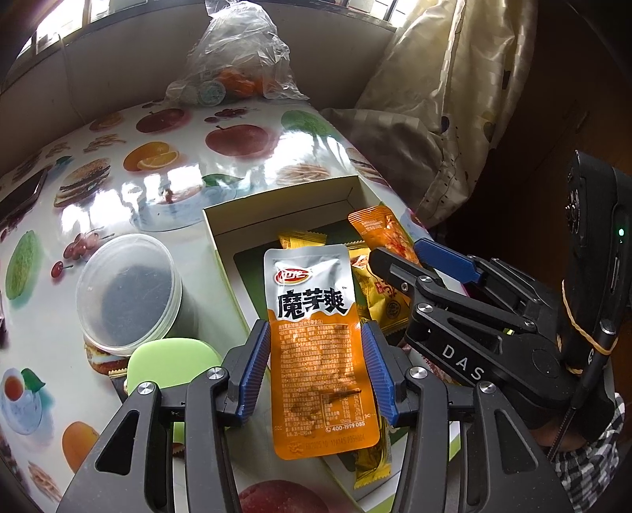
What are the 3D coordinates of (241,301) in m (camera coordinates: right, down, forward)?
(-0.052, 0.026, 0.168)

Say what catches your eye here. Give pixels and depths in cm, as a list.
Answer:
- box (275, 205): 19.7 cm

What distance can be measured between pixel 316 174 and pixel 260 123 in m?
0.136

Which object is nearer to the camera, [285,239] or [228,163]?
[285,239]

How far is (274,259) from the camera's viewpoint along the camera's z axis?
14.9 cm

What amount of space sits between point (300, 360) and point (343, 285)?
4.9 centimetres

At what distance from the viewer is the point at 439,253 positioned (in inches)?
6.60

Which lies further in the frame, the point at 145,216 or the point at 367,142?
the point at 367,142

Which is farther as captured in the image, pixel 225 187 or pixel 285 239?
pixel 225 187

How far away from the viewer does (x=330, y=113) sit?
1.730 ft

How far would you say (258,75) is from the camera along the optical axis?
0.912 ft

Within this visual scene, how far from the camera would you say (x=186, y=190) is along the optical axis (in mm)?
212

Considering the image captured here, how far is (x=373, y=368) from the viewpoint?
0.300 feet

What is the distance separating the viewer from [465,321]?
0.276 ft

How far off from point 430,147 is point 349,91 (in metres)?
0.262

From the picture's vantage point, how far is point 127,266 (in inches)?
4.07

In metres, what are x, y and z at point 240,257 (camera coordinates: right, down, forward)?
(-0.058, -0.006, 0.185)

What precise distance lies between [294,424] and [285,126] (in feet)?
1.133
